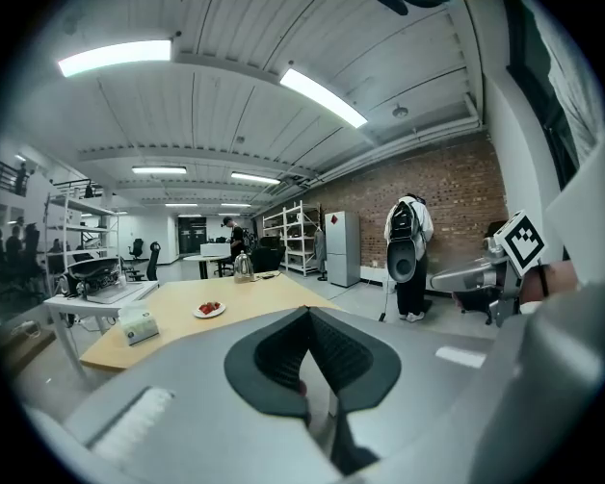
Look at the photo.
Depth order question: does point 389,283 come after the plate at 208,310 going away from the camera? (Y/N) Y
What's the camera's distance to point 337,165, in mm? 3447 mm
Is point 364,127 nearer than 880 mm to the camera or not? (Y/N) N
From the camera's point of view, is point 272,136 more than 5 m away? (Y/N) N
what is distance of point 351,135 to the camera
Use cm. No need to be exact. 222 cm
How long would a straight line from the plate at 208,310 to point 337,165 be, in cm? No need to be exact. 393 cm
